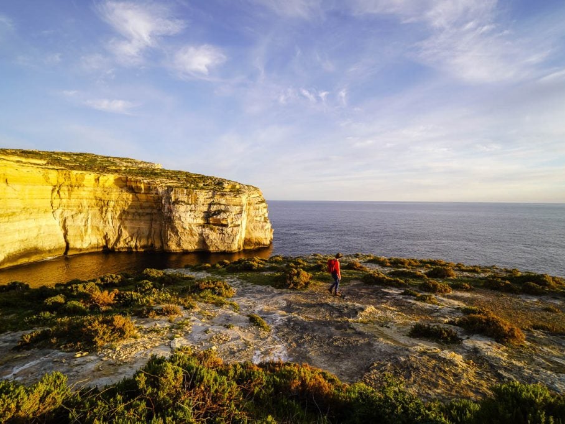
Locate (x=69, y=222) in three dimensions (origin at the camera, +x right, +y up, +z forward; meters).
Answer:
(-30.08, -1.52, 33.72)

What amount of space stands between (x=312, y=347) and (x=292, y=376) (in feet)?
9.00

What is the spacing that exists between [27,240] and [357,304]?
38.7 meters

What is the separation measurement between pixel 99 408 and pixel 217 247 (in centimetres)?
3538

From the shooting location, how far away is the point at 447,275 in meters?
20.6

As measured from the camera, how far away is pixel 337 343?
856 cm

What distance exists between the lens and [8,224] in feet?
88.4

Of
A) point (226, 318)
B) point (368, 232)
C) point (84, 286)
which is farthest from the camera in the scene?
point (368, 232)

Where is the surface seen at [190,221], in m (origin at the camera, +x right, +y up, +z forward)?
(-14.41, -1.59, 37.21)

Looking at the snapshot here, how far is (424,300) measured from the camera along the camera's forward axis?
1360 centimetres

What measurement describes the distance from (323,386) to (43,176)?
41129mm

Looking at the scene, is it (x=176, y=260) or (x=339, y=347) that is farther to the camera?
(x=176, y=260)

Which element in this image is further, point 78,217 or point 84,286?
point 78,217

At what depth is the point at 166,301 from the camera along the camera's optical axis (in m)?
11.4

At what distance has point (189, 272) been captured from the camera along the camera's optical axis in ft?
74.0

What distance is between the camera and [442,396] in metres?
5.90

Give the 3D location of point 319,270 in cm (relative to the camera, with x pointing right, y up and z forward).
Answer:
(341, -546, 2203)

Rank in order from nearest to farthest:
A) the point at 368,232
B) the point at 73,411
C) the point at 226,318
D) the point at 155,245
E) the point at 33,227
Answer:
1. the point at 73,411
2. the point at 226,318
3. the point at 33,227
4. the point at 155,245
5. the point at 368,232

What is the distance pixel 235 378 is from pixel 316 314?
21.5 ft

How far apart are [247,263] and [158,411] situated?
61.3ft

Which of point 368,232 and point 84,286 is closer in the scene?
point 84,286

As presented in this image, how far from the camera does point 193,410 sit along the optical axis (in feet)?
14.2

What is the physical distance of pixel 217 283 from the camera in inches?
611
